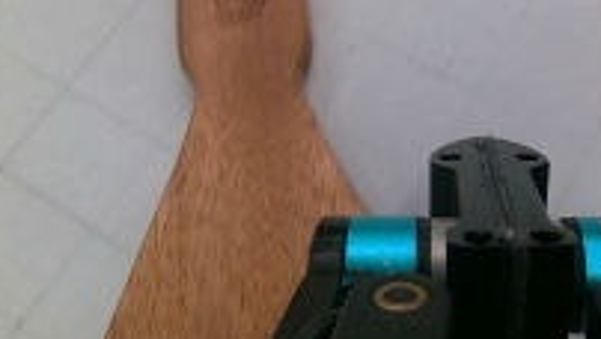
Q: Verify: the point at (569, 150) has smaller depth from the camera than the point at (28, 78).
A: yes
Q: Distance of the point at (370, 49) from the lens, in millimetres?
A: 130
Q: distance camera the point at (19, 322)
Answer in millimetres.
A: 124
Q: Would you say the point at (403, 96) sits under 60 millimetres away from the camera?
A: no
